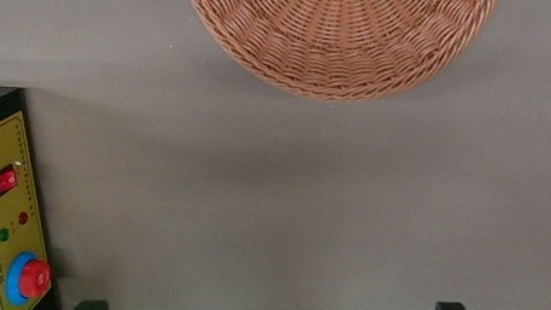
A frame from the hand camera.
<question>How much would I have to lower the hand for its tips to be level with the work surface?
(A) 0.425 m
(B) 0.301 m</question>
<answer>A</answer>
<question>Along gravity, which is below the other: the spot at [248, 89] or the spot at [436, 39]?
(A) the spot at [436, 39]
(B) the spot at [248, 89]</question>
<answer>B</answer>
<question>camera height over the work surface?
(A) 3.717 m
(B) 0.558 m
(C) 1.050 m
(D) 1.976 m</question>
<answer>B</answer>
